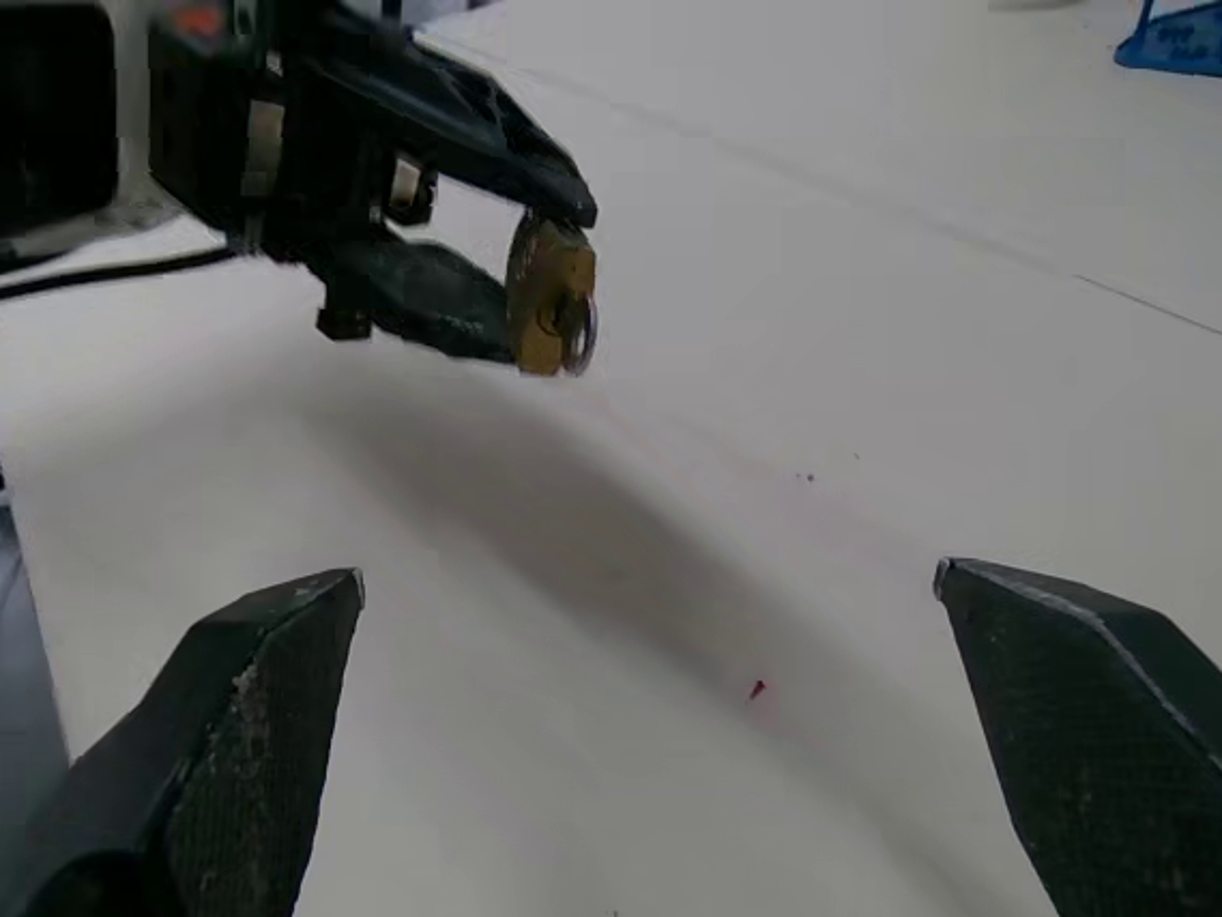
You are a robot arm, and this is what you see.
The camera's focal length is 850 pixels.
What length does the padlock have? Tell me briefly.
2.9 centimeters end to end.
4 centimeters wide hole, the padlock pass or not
yes
